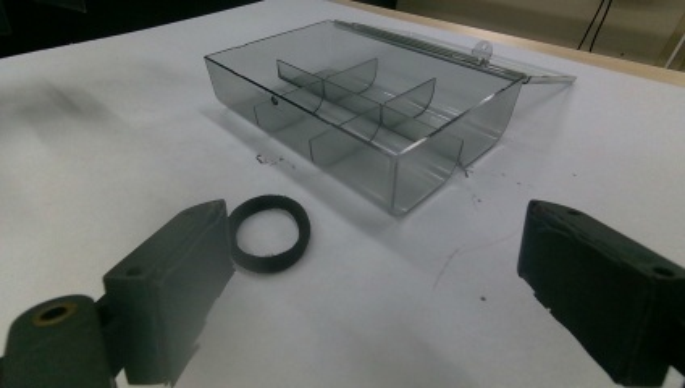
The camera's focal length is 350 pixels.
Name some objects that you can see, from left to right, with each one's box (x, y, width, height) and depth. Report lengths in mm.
clear plastic compartment box: [205, 21, 369, 194]; 228 mm
black rubber ring: [228, 196, 82, 77]; 163 mm

